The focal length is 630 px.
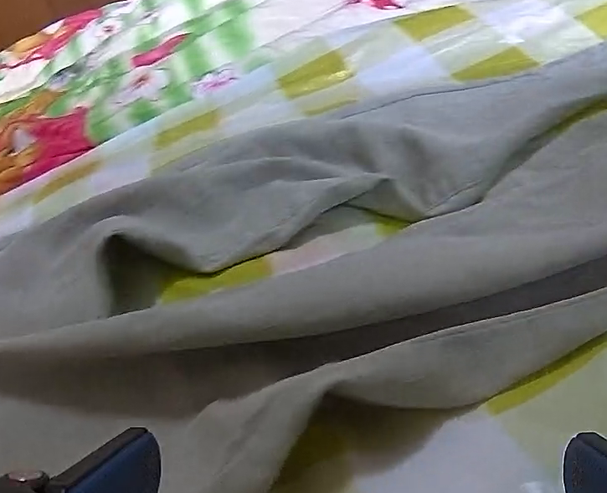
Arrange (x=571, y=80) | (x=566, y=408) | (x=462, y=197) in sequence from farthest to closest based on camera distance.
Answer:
(x=571, y=80) → (x=462, y=197) → (x=566, y=408)

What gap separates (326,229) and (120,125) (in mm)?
319

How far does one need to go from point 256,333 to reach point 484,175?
143 mm

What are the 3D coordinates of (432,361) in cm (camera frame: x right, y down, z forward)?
(4.3, 3.8, 20.3)

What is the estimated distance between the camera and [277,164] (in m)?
0.356

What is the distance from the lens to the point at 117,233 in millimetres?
313

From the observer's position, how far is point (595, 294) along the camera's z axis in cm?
21.7

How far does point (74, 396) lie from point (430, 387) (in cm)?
14.3

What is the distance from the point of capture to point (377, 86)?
44.6cm

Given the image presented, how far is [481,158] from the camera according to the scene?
0.303m

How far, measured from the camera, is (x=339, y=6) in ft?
2.127

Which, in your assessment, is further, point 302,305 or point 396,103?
point 396,103

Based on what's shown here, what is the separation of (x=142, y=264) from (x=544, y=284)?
0.196m

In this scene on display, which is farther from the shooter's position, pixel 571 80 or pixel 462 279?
pixel 571 80

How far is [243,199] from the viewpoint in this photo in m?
0.346

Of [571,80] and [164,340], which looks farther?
[571,80]

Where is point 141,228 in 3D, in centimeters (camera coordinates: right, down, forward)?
(-8.2, -1.0, 31.0)

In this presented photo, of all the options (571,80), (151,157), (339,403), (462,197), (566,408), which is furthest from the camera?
(151,157)

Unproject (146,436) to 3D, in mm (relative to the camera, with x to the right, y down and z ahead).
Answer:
(-36, 42, 133)

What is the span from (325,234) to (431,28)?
268 millimetres

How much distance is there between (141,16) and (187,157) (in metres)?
0.658

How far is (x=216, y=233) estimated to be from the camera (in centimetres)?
32.9

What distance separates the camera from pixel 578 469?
12.3cm
